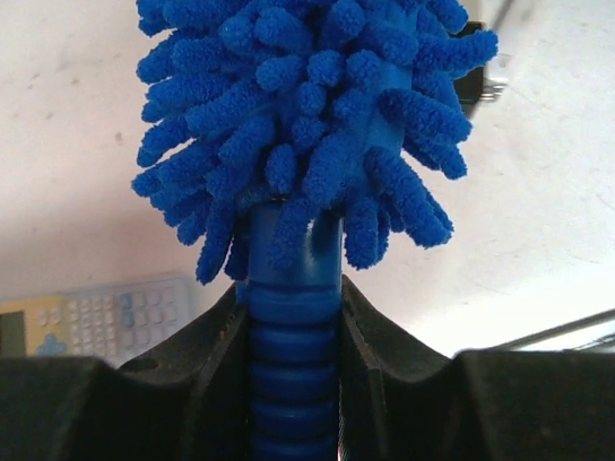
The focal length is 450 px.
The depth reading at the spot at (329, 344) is 11.4 cm.
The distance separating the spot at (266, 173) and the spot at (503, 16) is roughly 31.9 cm.
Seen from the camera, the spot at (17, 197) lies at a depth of 34.4 cm.
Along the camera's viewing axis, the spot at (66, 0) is 36.6 cm out.
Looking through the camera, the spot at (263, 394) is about 11.2 cm away.
